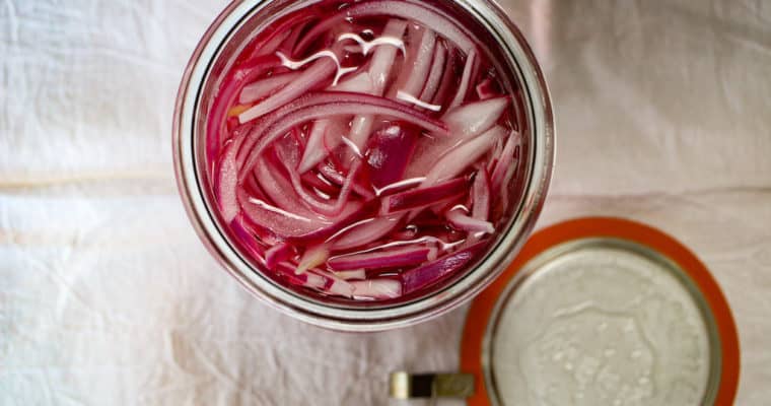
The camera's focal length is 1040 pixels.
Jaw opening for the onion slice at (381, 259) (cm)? 0.5 centimeters wide.
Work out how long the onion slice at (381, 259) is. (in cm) Approximately 2.9 centimeters.
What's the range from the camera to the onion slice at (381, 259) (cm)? The onion slice at (381, 259) sits about 28.0 centimeters away.
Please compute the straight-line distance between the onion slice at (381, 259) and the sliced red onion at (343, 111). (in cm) It comes to 4.1 centimeters.
